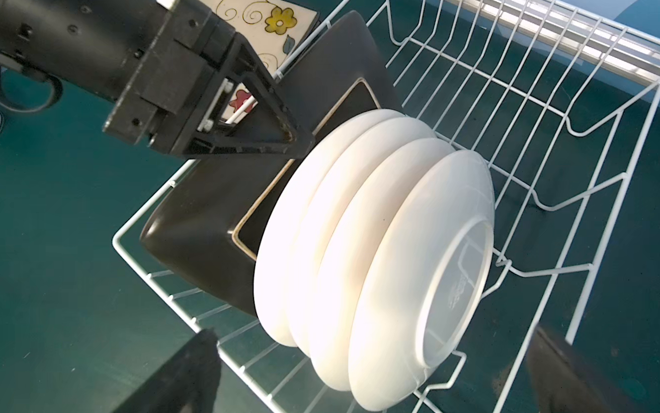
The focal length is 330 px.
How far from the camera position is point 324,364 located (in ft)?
0.766

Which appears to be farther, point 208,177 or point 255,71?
point 208,177

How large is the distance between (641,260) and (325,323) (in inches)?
13.83

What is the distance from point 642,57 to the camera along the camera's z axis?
0.308 metres

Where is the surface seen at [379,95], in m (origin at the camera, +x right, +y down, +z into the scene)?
(0.040, -0.083, 0.254)

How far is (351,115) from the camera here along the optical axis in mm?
238

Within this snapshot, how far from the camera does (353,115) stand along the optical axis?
0.789 ft

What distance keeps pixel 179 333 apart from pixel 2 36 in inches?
12.38

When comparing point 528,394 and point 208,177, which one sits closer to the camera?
point 208,177

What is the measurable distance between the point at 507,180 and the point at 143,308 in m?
0.428

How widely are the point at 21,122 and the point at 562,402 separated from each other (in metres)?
0.683

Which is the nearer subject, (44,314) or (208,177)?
(208,177)

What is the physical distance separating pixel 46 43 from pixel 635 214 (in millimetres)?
507

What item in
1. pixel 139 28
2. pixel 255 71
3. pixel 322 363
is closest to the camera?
pixel 139 28

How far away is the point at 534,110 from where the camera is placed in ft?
1.297

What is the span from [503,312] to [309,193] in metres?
0.254

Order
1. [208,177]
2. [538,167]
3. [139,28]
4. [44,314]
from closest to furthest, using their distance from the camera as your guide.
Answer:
[139,28] < [208,177] < [538,167] < [44,314]

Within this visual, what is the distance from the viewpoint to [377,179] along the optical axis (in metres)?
0.213

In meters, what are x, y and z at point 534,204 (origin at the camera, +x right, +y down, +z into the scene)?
(0.238, -0.003, 0.367)

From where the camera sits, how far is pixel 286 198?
0.219 m

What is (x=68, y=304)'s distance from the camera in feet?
1.397

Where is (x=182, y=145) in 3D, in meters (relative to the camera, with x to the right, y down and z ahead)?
(-0.068, -0.029, 0.164)

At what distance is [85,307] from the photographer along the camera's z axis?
0.421m
